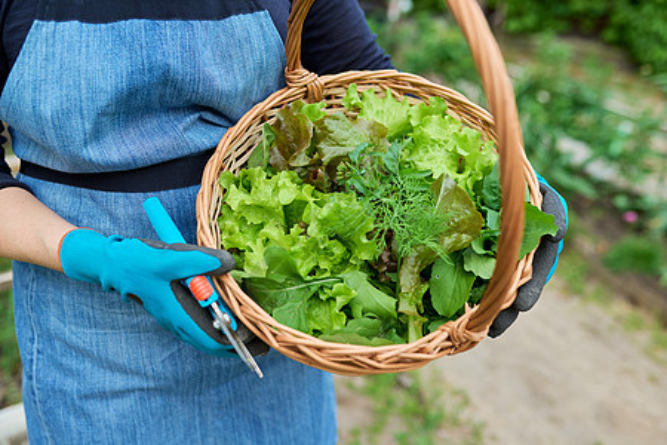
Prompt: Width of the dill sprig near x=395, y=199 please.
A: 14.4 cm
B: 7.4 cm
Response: B

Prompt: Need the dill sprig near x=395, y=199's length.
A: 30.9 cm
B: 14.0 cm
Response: B

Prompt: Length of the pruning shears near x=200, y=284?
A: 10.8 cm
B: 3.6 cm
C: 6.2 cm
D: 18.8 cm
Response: D

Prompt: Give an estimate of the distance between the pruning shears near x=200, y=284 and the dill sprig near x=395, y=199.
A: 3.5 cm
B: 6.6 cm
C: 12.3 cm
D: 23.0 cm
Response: D

